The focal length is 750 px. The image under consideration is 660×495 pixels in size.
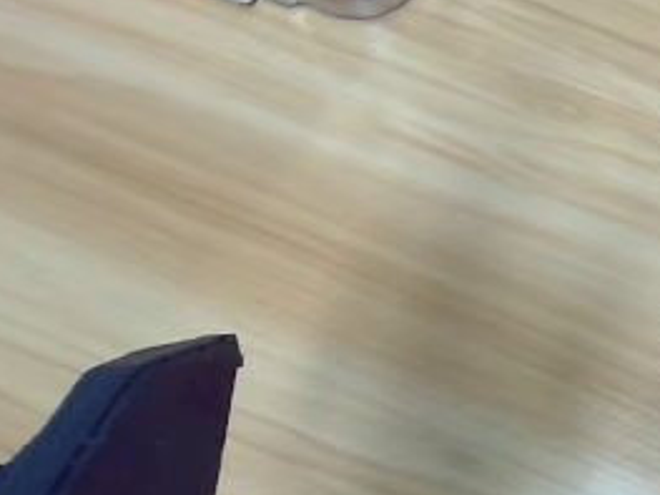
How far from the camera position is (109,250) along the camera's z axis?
362 mm

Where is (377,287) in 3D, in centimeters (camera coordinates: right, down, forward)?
(2.0, 1.7, 33.1)

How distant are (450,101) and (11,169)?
19.7cm

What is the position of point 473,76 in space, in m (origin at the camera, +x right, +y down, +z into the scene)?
(0.065, -0.078, 0.352)

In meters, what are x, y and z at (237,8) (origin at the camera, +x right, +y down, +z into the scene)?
(-0.039, -0.107, 0.386)

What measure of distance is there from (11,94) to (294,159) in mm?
133

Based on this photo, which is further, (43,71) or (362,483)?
(43,71)

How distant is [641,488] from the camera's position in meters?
0.28

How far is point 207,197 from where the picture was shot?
0.36 meters

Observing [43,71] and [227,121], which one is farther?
[43,71]

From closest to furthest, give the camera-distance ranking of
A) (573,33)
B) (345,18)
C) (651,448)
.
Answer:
(651,448)
(573,33)
(345,18)

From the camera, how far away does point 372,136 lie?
0.35m

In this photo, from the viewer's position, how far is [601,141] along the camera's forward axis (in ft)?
1.08

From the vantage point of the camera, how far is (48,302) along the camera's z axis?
1.182 feet

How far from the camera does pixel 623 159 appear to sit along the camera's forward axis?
325 mm

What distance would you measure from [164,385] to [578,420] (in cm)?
23.2

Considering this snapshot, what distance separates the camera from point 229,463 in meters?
0.32

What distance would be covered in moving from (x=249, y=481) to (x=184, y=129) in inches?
6.31

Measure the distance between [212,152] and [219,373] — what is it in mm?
256

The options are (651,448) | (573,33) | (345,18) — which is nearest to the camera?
(651,448)

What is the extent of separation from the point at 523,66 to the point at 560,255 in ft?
0.30

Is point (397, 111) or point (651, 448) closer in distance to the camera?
point (651, 448)

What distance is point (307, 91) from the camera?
366mm
